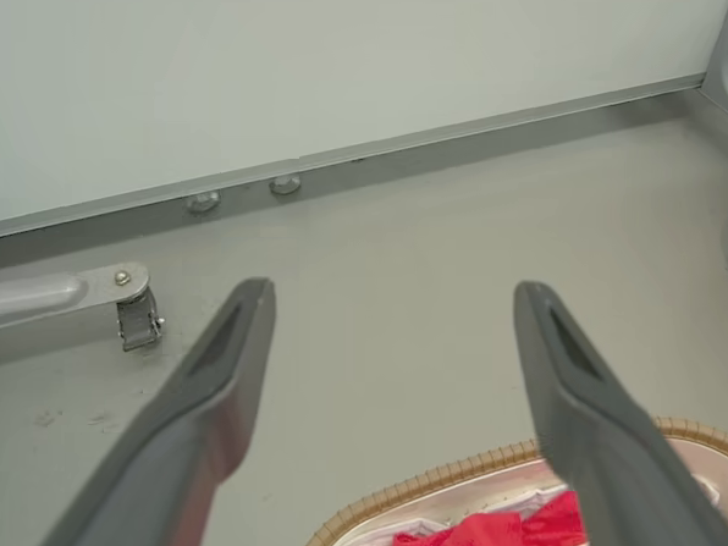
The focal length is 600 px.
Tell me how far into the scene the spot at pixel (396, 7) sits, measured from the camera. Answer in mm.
575 millimeters

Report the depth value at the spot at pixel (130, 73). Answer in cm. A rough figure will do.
55 centimeters

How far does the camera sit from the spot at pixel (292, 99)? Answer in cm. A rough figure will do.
62 centimeters

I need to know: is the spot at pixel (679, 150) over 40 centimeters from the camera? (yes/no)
yes

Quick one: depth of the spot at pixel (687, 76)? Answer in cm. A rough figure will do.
74 centimeters

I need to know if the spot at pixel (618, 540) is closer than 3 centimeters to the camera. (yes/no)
no

